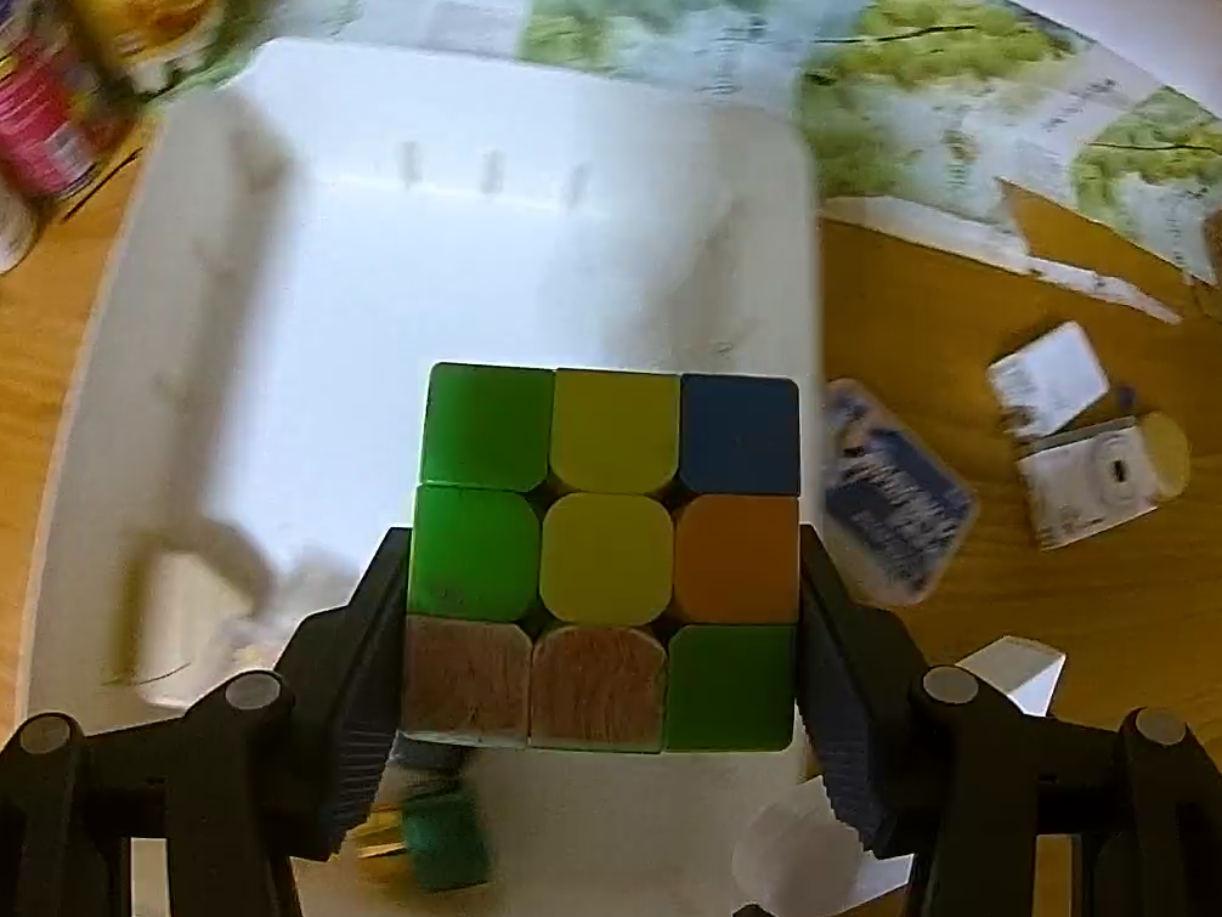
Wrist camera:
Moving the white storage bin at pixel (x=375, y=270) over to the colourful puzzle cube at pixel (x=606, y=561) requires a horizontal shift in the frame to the right.
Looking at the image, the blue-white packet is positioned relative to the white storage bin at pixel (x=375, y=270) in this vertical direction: down.
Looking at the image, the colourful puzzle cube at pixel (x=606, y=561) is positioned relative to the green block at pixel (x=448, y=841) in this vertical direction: up.
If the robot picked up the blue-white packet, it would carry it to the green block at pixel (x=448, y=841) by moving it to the left in the frame.
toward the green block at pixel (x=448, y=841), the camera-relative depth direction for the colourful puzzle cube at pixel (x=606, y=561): farther
